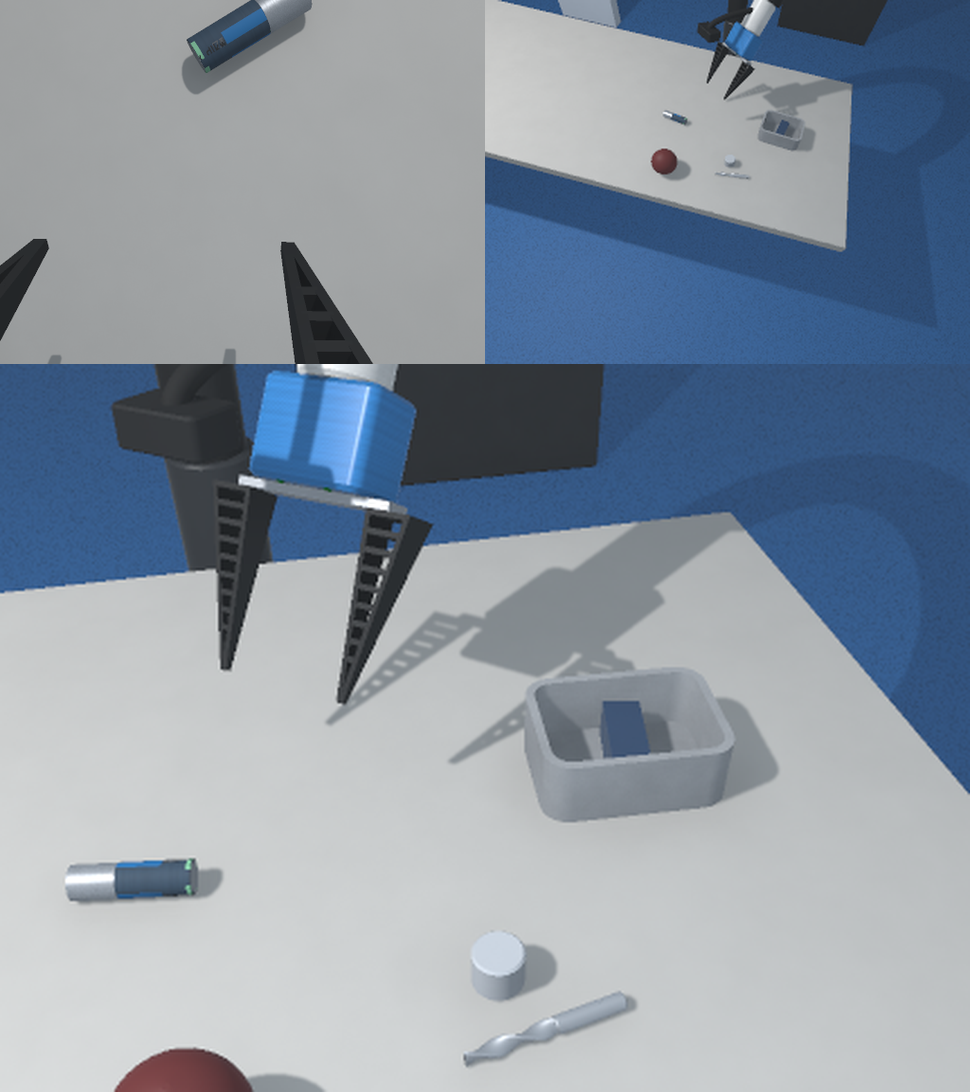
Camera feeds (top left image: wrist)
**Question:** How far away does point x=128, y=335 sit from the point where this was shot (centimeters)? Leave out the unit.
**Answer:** 22.1

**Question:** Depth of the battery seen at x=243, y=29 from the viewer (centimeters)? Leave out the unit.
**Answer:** 21.6

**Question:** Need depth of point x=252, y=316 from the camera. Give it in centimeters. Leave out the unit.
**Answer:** 21.9

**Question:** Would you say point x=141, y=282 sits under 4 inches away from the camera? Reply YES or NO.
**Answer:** NO

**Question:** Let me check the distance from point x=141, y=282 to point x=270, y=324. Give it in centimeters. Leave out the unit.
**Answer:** 7.5

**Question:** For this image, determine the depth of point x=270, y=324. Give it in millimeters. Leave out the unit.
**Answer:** 218

